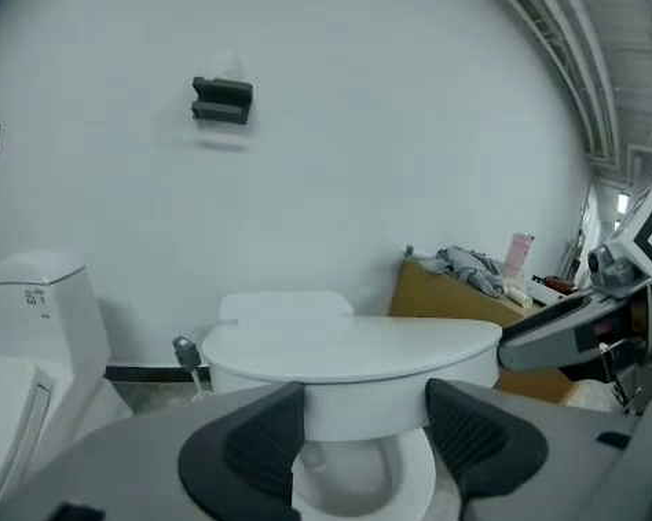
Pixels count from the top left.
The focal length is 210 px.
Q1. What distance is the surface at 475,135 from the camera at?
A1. about 33.3 in

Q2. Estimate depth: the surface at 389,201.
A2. about 32.9 in

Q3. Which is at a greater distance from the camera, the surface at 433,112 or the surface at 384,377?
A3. the surface at 433,112

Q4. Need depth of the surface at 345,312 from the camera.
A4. about 25.1 in

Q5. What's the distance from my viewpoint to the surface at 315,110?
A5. about 25.7 in

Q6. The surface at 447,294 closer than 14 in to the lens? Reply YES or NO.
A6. NO

